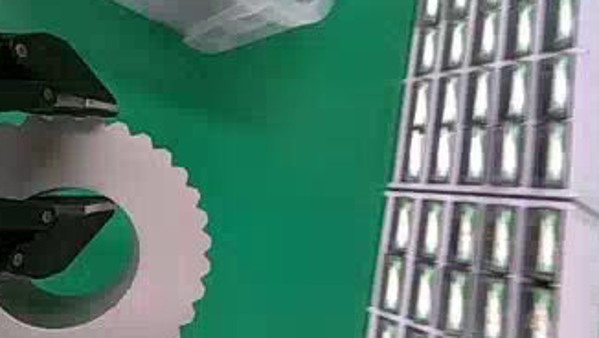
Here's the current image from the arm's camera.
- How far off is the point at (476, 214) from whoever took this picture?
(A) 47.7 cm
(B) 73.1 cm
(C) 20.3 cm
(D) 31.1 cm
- (A) 47.7 cm
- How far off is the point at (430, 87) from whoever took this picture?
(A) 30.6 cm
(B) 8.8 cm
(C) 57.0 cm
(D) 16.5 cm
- (C) 57.0 cm
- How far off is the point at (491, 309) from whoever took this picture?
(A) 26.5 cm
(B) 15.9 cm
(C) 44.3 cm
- (C) 44.3 cm
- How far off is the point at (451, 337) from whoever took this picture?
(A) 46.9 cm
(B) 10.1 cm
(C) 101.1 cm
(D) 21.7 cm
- (A) 46.9 cm
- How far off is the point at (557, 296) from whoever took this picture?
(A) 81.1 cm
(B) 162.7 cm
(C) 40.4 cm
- (C) 40.4 cm
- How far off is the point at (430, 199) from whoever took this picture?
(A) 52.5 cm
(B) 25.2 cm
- (A) 52.5 cm
